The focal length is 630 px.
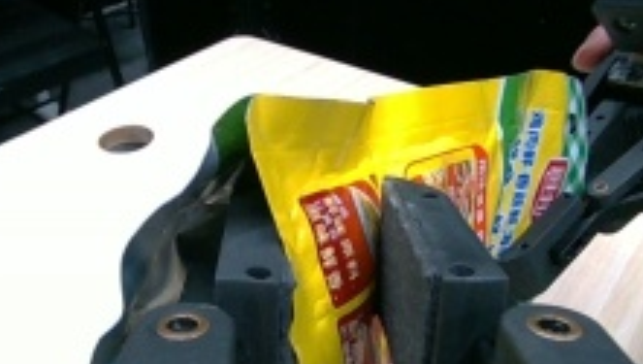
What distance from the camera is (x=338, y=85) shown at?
666 millimetres

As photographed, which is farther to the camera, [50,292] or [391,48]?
[391,48]

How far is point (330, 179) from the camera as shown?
0.364 ft

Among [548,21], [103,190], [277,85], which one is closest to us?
[103,190]

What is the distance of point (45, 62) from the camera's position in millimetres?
1204

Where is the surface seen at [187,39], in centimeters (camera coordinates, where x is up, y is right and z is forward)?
(37.7, -35.7, 170.2)

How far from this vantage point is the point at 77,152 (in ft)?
1.81

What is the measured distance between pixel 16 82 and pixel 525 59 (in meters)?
0.94

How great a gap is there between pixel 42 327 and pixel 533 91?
12.76 inches

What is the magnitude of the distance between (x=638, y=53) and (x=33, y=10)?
4.588ft

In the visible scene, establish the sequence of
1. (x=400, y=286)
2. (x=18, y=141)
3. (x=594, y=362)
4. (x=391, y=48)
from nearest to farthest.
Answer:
1. (x=594, y=362)
2. (x=400, y=286)
3. (x=18, y=141)
4. (x=391, y=48)

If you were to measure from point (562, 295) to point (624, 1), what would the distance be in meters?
0.22

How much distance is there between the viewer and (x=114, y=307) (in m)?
0.40

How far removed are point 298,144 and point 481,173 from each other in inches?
3.36

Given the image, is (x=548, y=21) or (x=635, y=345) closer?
(x=635, y=345)

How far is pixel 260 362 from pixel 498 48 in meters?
1.22

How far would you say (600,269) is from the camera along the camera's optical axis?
0.44 meters

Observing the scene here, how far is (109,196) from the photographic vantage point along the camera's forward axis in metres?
0.50

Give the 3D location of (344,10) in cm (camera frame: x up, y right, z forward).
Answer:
(36.8, 4.9, 140.1)

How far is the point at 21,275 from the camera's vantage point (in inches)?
16.61

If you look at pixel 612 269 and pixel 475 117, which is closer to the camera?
pixel 475 117

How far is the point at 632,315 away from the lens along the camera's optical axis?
1.324 ft

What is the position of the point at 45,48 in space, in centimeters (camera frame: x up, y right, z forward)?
(26.2, -54.3, 123.8)
